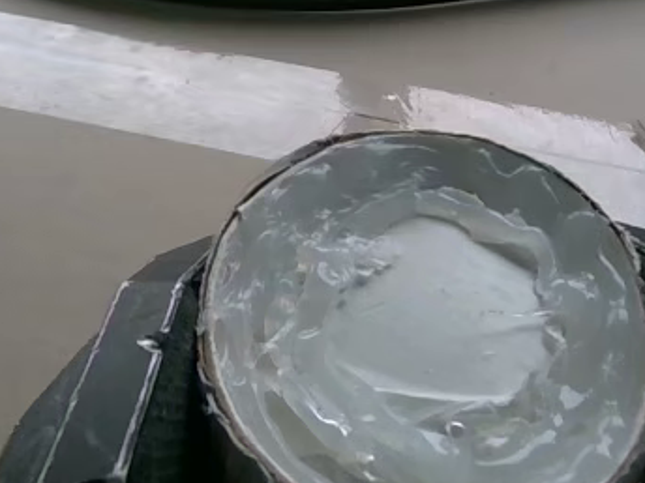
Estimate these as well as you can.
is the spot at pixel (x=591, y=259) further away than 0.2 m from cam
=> no
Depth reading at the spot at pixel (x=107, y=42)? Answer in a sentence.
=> I'd say 0.251 m.
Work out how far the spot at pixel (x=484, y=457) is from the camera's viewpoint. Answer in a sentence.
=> I'd estimate 0.068 m.
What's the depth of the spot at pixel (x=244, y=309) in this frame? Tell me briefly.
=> Roughly 0.076 m.
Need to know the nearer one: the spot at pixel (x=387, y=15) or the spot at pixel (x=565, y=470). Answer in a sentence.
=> The spot at pixel (x=565, y=470) is nearer.
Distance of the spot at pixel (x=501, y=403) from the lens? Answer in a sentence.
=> I'd estimate 0.072 m.
